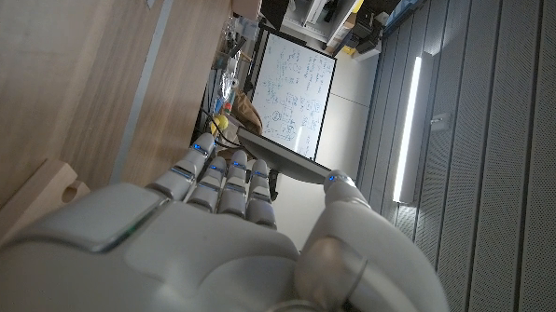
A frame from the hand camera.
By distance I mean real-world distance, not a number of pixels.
Input: Measure the point at (459, 295) to the point at (132, 147), straight line.
Output: approx. 5.8 ft
Input: Estimate depth: the point at (459, 295).
Output: approx. 4.0 ft
Input: At what distance from the camera does the point at (26, 135) appear?
Output: approx. 0.4 ft
Input: So how far is the point at (402, 202) from the point at (26, 135)?
Output: approx. 6.6 ft
Input: Straight-line distance, the point at (298, 165) to the point at (423, 172)?
Output: approx. 5.1 ft
Input: Can you tell if the point at (402, 202) is more than 8 ft away from the camera? Write 1 for yes and 0 for no.
Output: 0
